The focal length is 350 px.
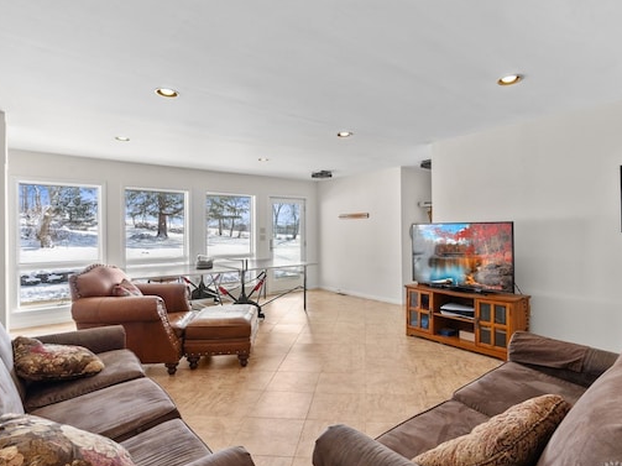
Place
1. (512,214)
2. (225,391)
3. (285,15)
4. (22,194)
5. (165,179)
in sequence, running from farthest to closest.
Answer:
(165,179) → (22,194) → (512,214) → (225,391) → (285,15)

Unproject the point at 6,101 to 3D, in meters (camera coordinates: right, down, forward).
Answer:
(-2.39, -1.04, 2.98)

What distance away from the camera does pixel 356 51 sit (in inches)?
79.4

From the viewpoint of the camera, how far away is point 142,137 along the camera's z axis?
13.4 ft

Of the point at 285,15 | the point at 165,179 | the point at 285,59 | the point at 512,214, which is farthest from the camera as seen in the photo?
the point at 165,179

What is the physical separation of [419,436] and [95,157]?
5488mm

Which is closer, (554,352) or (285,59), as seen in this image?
(554,352)

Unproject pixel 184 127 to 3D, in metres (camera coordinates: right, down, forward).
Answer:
(-1.24, -1.05, 3.62)

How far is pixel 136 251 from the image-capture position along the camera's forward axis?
5.68 meters

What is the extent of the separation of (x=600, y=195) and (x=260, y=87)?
294cm

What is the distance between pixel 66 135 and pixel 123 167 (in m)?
1.46

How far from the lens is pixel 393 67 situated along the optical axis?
86.9 inches

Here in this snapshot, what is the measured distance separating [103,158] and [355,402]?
191 inches

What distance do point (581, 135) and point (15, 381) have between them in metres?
4.24

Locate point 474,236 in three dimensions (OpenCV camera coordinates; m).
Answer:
(1.65, 0.04, 3.42)

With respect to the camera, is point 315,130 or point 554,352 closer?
point 554,352

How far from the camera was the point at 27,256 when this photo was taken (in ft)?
16.4

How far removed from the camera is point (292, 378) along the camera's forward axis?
2.97 metres

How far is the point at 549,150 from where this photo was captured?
313 cm

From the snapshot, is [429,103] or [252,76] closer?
[252,76]

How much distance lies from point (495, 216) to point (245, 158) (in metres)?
3.41

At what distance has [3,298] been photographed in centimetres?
327

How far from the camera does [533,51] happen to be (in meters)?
1.95
